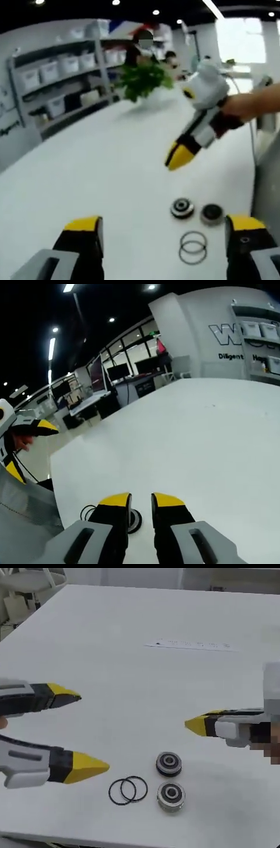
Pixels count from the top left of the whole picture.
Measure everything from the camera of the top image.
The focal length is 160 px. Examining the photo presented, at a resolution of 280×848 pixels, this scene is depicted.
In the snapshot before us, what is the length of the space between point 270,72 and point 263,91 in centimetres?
499.9

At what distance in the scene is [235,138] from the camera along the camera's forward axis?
1.450 ft

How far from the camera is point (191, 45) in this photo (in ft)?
13.634

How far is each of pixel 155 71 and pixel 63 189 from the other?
750 millimetres

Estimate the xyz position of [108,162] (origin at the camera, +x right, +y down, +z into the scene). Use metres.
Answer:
(-0.107, 0.074, 0.513)

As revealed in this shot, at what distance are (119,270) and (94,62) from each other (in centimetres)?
278.1

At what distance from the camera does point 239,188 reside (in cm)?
27.2

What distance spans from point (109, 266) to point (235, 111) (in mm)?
356

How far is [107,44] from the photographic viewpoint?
8.895ft

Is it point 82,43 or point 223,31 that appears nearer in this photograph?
point 82,43

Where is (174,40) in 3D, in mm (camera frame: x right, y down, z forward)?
(1057, -3362, 4413)

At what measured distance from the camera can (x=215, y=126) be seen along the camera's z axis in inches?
9.23

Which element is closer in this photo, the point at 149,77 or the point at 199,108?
the point at 199,108

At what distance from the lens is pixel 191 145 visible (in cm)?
24.7

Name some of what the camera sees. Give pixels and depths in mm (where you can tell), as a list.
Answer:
- rings (193, 247)
- wheels (183, 208): 257 mm

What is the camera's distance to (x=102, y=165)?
0.505 m

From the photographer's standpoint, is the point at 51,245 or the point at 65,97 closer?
the point at 51,245

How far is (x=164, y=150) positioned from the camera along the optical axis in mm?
491
